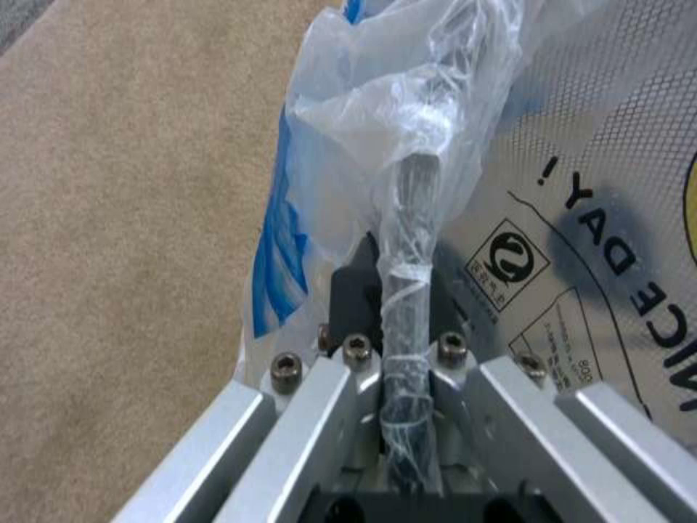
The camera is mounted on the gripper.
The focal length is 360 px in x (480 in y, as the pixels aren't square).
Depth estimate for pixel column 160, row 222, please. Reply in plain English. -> The distance from the camera to pixel column 160, row 222 is 411 millimetres.
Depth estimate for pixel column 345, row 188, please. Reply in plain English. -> The distance from the camera to pixel column 345, row 188 is 134 millimetres.
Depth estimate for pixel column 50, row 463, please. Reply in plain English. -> The distance from the camera to pixel column 50, row 463 is 330 millimetres.
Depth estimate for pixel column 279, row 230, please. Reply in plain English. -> The distance from the camera to pixel column 279, row 230 is 182 millimetres.
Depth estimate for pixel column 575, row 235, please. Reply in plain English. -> The distance from the camera to pixel column 575, row 235 is 231 millimetres.
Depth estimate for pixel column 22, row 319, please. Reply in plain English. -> The distance from the camera to pixel column 22, row 319 is 358 millimetres.
